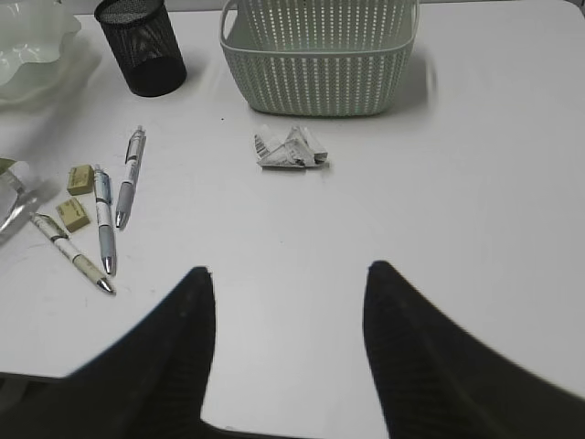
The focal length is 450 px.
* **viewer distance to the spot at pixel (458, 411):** 62 mm
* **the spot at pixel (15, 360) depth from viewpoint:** 365 mm
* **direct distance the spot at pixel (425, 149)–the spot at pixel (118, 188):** 323 mm
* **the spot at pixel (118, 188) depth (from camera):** 472 mm
